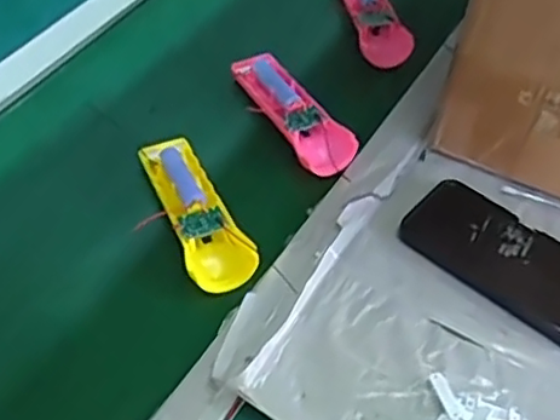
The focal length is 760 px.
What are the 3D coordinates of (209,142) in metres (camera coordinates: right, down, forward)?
(-0.064, -0.062, 0.700)

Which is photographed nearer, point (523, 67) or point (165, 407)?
point (165, 407)

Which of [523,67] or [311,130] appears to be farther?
[311,130]

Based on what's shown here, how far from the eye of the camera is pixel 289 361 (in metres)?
0.515

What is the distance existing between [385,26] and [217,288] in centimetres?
31.9

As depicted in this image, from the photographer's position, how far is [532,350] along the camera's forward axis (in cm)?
53.1

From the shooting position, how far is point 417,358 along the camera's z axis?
1.718 ft

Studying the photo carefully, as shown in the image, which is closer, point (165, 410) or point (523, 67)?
point (165, 410)

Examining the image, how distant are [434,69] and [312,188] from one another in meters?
0.153

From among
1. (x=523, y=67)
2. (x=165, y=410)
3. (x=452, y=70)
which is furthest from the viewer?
(x=452, y=70)

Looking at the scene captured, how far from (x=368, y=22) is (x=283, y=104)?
13.9cm

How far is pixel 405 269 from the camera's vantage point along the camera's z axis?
0.568 metres

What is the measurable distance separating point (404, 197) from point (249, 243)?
13.8cm

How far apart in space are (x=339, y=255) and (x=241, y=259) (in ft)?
0.254

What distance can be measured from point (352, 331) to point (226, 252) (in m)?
0.108

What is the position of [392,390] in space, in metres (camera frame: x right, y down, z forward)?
(0.077, 0.123, 0.508)

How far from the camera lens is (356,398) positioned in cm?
50.2

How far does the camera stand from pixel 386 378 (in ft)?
1.684

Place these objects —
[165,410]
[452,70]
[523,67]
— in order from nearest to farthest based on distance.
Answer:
1. [165,410]
2. [523,67]
3. [452,70]

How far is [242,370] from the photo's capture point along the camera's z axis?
508mm

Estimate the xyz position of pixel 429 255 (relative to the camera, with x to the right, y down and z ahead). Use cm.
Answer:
(11.5, 3.5, 57.4)

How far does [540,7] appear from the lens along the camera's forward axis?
498 mm

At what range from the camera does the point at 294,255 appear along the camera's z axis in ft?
1.850
